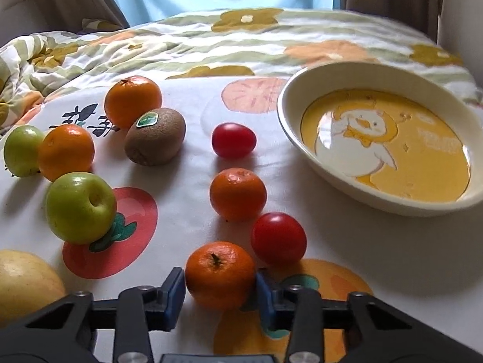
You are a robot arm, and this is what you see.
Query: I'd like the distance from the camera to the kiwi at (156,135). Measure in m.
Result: 0.225 meters
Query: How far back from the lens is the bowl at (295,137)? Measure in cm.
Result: 19.0 centimeters
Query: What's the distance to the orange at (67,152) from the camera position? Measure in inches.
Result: 9.0 inches
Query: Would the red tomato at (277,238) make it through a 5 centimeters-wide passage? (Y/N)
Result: Y
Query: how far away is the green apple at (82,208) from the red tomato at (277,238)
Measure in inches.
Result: 4.9 inches
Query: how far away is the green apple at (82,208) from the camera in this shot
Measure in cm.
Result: 17.8 centimeters
